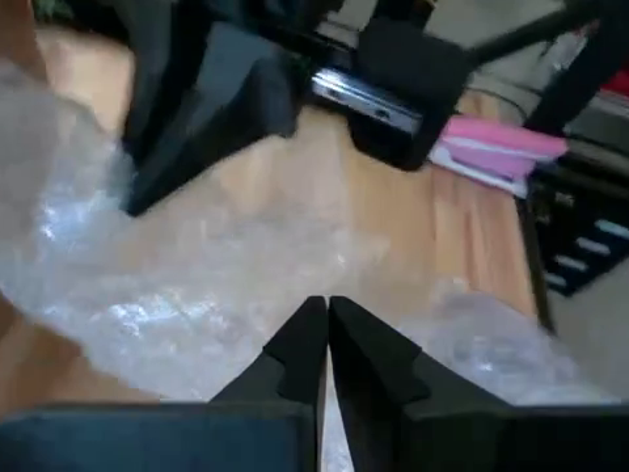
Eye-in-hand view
Query: Measure the straight-line distance from point (522, 236) to point (349, 306).
A: 50 centimeters
B: 30 centimeters
Result: A
Query: From the camera's point of view, is point (502, 46) more than 30 centimeters away?
A: No
B: Yes
Result: B
Query: Say how far point (502, 46) is from point (406, 258).
A: 27 centimeters
B: 120 centimeters
C: 73 centimeters
D: 44 centimeters
Result: A
Query: Is point (215, 101) more than 34 centimeters from where the picture was taken?
A: No
B: Yes
Result: A
